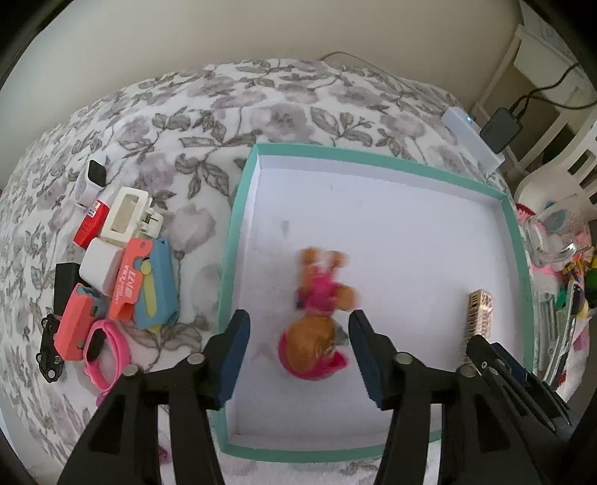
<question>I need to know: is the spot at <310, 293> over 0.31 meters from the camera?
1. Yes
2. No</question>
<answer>2</answer>
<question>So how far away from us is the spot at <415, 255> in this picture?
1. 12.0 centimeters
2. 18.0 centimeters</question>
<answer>2</answer>
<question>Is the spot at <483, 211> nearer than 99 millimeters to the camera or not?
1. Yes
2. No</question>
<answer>2</answer>
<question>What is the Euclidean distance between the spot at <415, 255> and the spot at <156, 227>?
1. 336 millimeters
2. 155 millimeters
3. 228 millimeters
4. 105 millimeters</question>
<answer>3</answer>
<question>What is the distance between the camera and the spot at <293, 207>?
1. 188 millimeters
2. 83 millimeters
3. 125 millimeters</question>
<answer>1</answer>
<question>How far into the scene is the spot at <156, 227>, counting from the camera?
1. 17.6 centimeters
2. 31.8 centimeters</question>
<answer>1</answer>
